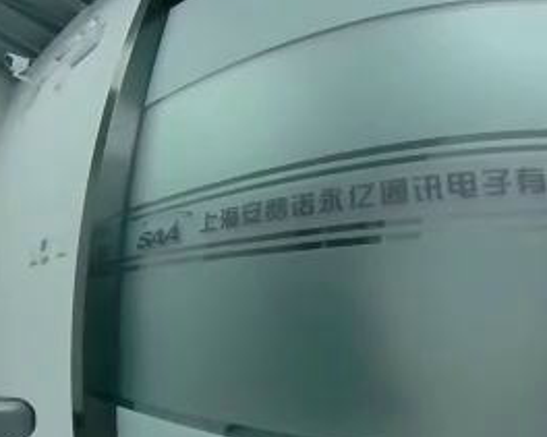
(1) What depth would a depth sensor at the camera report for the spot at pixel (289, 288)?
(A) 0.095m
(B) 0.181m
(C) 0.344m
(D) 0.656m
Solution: D
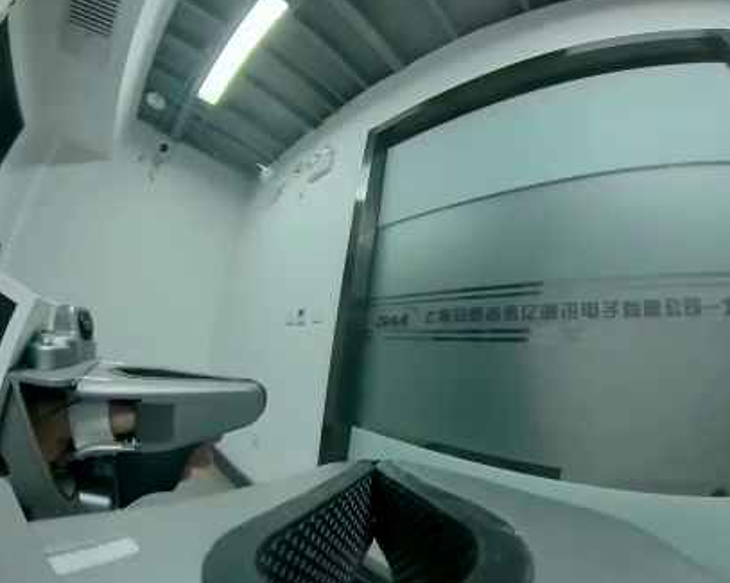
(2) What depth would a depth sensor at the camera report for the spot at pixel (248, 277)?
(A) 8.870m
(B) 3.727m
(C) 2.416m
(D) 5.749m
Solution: C
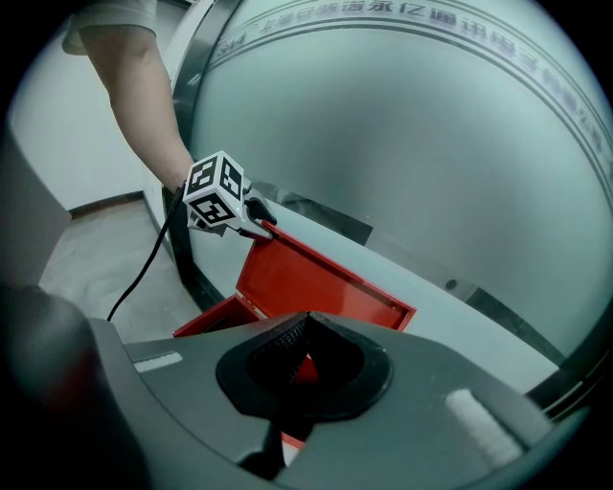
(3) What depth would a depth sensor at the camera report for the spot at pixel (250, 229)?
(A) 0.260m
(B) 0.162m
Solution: A
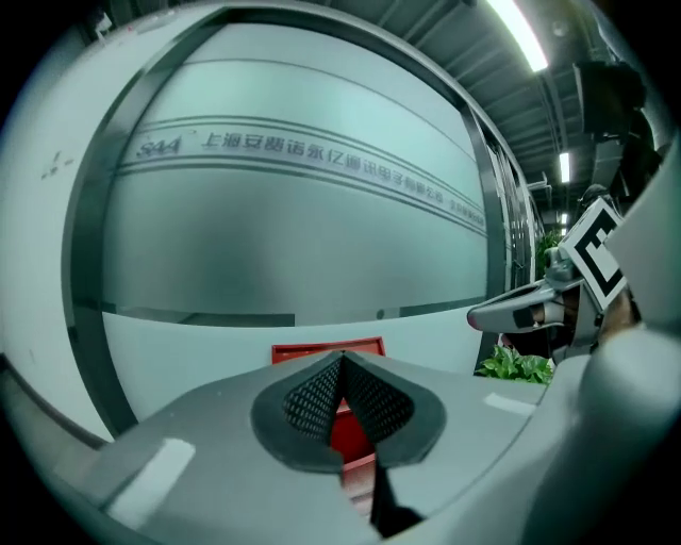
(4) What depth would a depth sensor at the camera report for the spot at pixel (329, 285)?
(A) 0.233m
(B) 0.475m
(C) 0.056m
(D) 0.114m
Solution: B
